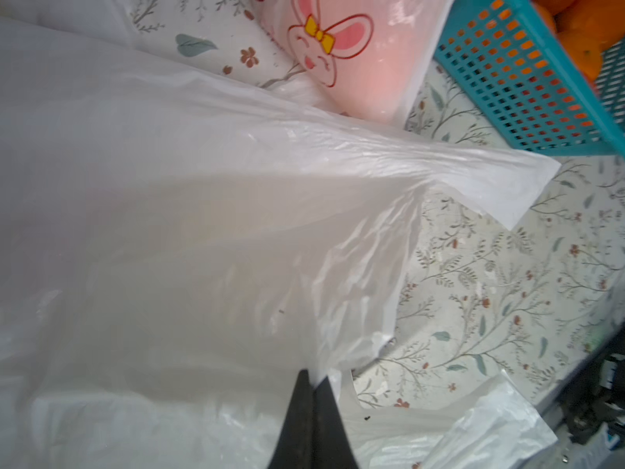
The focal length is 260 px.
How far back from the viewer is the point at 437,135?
29.8cm

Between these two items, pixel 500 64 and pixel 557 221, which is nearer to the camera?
pixel 500 64

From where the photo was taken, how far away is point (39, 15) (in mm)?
183

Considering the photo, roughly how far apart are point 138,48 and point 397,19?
0.641ft

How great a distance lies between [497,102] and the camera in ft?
0.94

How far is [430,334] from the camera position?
0.29m

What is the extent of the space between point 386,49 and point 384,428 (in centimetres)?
31.4

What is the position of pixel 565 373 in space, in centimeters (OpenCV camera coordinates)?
(34.3, 17.6, 35.7)

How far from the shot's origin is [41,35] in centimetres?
17.9

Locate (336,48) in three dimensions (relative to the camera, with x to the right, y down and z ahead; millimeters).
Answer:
(18, -130, 196)

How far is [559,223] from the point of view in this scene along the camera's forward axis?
36.3 centimetres

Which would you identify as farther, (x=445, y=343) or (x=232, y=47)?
(x=445, y=343)

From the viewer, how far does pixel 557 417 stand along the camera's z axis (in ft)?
1.14

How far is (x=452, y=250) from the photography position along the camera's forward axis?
0.30 meters

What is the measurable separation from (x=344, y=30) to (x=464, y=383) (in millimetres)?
351

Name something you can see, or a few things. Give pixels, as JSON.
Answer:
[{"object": "limp printed plastic bag", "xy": [180, 243]}]

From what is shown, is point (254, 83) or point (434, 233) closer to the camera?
point (254, 83)

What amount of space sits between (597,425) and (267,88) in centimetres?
57.5
